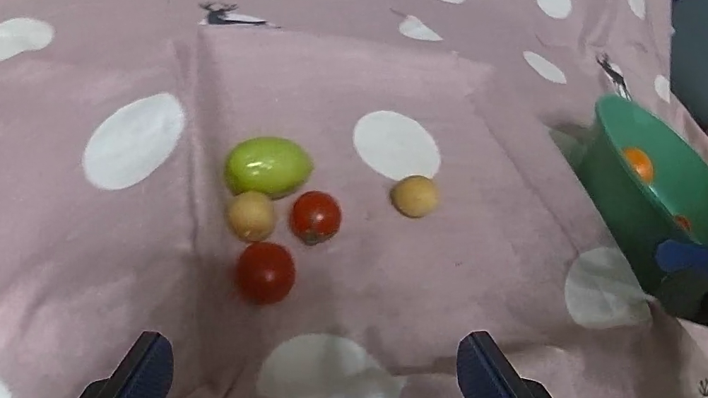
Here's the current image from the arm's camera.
From this photo, how wide is the dark red tomato at (263, 273), in centimetres? Just the number.
2.8

The green fruit, length end to end, in centimetres? Just the number.
4.9

How far should the jaws open to grab the green fruit, in centimetres? Just the number.
3.2

Which one is more in the foreground, the dark red tomato at (263, 273) or the green fruit?
dark red tomato

